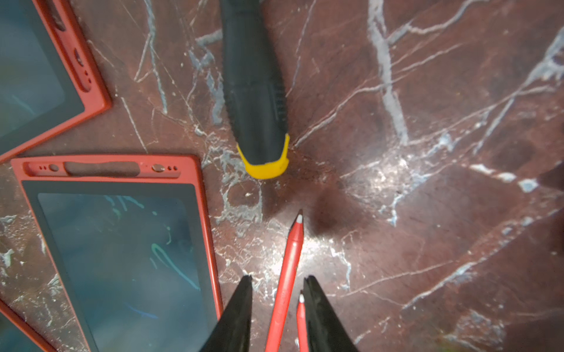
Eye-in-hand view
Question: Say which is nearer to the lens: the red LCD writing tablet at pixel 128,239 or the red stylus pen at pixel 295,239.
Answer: The red stylus pen, I think.

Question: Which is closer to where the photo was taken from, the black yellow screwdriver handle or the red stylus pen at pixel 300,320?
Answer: Pretty sure it's the black yellow screwdriver handle.

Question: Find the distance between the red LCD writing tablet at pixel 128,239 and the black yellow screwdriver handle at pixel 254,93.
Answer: Around 5.4 inches, point to point.

